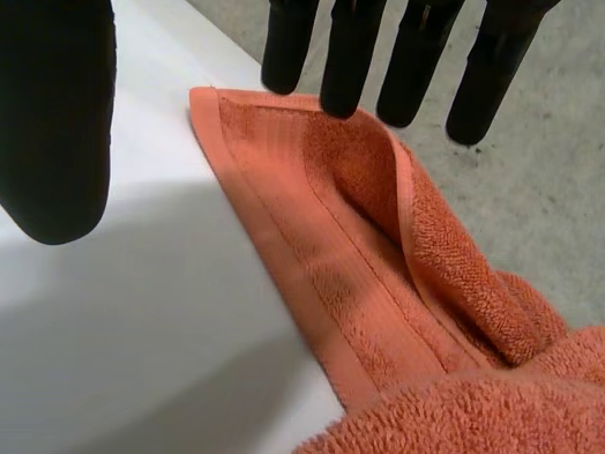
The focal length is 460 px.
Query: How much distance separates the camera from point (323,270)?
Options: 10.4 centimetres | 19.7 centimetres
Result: 19.7 centimetres
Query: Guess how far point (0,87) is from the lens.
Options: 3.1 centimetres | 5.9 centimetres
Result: 5.9 centimetres
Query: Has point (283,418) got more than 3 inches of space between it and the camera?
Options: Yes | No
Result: Yes
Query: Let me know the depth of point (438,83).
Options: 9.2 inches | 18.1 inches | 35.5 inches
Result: 18.1 inches
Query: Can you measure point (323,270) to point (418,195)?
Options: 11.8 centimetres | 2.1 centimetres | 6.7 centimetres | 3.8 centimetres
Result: 6.7 centimetres
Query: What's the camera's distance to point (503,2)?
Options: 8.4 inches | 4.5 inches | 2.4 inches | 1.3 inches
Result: 4.5 inches
